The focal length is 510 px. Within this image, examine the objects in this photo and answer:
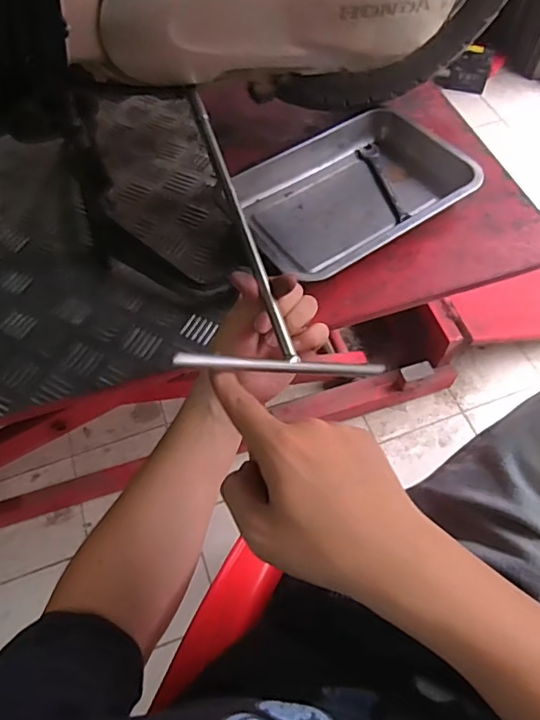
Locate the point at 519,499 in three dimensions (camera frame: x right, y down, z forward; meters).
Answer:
(0.181, 0.101, 0.372)

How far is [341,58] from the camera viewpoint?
19.77 inches

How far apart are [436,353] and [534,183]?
813mm

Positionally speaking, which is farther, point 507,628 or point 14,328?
point 14,328

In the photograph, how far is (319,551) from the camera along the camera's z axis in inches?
10.37

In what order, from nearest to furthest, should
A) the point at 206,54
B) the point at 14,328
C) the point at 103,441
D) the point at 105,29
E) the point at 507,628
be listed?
the point at 507,628
the point at 105,29
the point at 206,54
the point at 14,328
the point at 103,441

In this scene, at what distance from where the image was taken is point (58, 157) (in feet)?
2.503

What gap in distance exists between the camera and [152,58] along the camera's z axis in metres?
0.431

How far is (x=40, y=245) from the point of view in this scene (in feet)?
2.266

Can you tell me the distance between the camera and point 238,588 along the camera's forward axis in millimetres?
417

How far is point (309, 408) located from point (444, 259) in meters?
0.478

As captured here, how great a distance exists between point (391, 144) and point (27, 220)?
53.6 centimetres

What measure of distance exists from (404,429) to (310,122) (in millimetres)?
637

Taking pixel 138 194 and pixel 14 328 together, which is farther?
pixel 138 194

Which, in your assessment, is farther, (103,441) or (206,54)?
(103,441)

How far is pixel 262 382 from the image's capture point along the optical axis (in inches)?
17.80

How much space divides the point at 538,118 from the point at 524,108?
0.053 meters

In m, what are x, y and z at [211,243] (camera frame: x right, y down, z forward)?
(-0.078, -0.156, 0.683)

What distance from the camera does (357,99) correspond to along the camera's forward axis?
27.69 inches

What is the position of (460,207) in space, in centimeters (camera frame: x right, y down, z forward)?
(26.0, -20.8, 70.0)

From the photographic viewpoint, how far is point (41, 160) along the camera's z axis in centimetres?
77.2

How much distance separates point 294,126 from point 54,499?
82.4cm

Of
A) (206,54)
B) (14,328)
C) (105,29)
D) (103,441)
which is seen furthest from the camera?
(103,441)
